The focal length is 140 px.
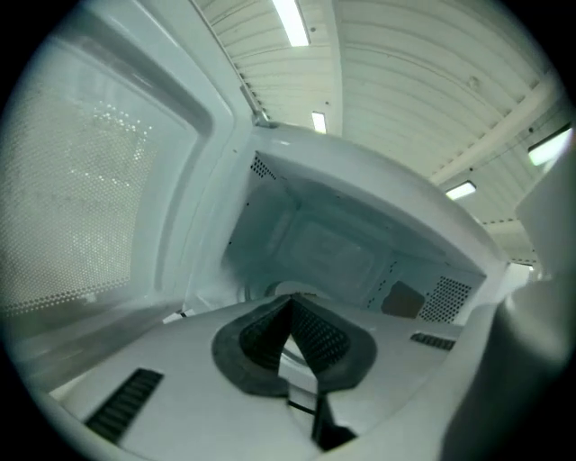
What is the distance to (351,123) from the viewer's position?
1665mm
